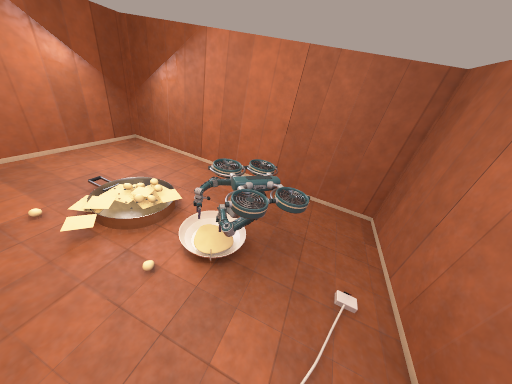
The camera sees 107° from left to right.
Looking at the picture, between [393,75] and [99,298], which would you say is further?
[393,75]

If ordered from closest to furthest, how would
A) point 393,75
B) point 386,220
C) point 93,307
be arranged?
point 93,307
point 393,75
point 386,220

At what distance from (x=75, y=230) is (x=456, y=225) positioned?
2.933m

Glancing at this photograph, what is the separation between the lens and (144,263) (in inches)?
56.88

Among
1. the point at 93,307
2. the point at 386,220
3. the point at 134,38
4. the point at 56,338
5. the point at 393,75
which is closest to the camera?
the point at 56,338

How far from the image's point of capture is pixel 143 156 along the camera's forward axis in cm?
307.6

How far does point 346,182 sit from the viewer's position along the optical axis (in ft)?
8.517

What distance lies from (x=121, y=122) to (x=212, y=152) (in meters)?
1.743

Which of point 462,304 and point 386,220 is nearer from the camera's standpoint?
point 462,304

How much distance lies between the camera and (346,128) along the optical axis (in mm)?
2328

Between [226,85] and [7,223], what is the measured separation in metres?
2.633

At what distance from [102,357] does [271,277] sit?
44.78 inches

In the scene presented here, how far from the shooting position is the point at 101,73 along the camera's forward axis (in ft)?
9.288

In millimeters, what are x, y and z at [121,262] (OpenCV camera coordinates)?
(-1049, 550, 1479)

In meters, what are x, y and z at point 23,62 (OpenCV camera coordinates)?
(-2.602, -1.449, 2.124)

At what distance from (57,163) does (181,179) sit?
153.9cm

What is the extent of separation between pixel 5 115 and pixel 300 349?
3.737m

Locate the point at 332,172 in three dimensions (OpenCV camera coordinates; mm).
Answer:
(1052, -268, 2609)

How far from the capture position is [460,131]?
1.562 m

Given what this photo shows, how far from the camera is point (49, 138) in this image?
8.349 ft

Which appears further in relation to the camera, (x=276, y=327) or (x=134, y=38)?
(x=134, y=38)

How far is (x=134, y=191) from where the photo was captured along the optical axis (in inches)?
79.34

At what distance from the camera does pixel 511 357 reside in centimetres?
77.7
